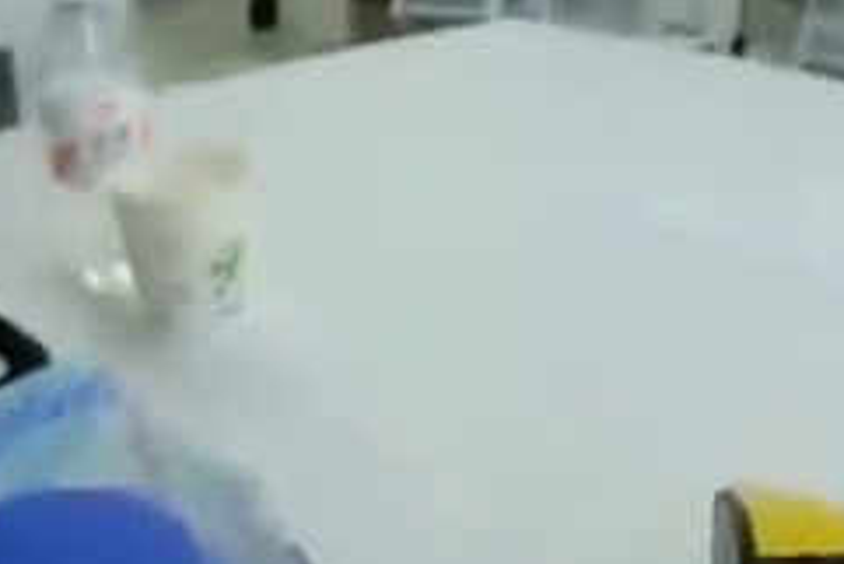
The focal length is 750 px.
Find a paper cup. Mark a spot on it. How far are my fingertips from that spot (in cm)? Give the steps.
Where the fingertips would meet: pixel (399, 483), depth: about 12.8 cm
Paper cup: pixel (176, 194), depth: about 33.0 cm
Forward = object depth - fingertip depth = 33.0 - 12.8 = 20.2 cm
Right of the fingertips: about -8.4 cm
Down from the fingertips: about -4.9 cm
Distance = sqrt(forward^2 + right^2 + down^2) = sqrt(20.2^2 + (-8.4)^2 + (-4.9)^2) = 22.4 cm
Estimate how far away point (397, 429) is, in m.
0.288
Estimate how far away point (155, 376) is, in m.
0.326
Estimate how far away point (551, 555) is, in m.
0.218
